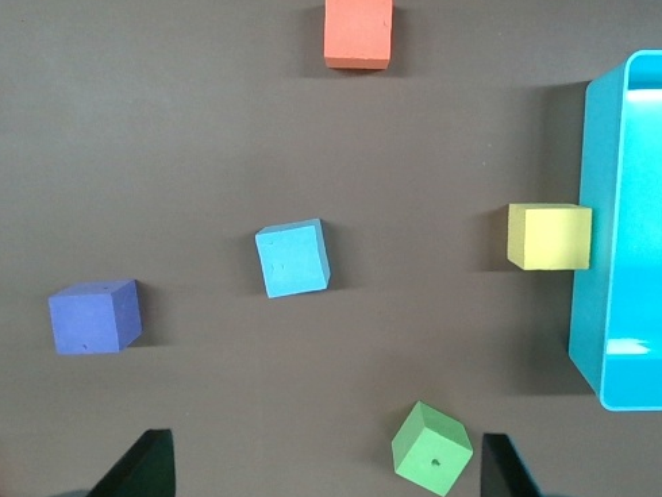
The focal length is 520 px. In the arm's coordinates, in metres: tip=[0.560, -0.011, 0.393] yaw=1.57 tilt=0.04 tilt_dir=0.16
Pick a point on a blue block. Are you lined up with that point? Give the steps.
Blue block: pixel (95, 314)
Where the gripper would land: (350, 254)
Offset right in the image ≈ -0.246 m
Offset up in the image ≈ -0.045 m
Image right, in the arm's axes = (cos(yaw), sin(yaw)) = (cos(1.57), sin(1.57)) = (0.001, 1.000)
Image up, in the arm's axes = (-sin(yaw), cos(yaw)) = (-1.000, 0.001)
Move = offset right · image right + offset up · image up = -0.246 · (0.001, 1.000) + (-0.045) · (-1.000, 0.001) = (0.045, -0.246) m
Goal = tip + move = (0.560, -0.011) + (0.045, -0.246) = (0.605, -0.257) m
Distance to move = √(0.045² + (-0.246)²) = 0.250 m
Lined up (within 0.02 m)? 0.250 ≥ 0.02, so no
